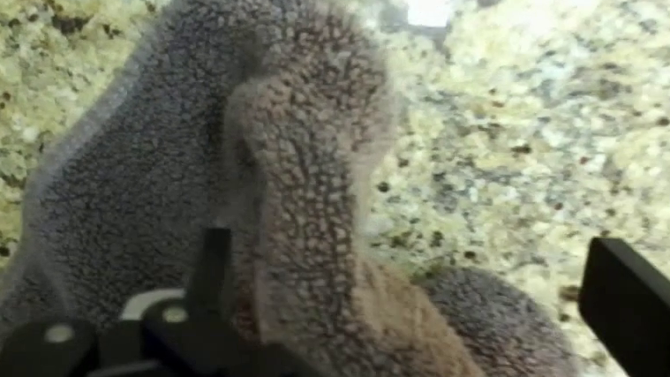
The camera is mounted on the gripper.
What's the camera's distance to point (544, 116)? The depth is 25.7 cm.
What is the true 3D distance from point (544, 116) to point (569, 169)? About 2.6 cm, straight-line.
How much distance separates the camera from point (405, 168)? Roughly 25.6 cm from the viewpoint.
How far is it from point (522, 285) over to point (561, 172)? Estimated: 5.0 cm.
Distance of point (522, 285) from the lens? The depth is 27.8 cm.
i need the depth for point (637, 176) Looks like 27.0 cm.
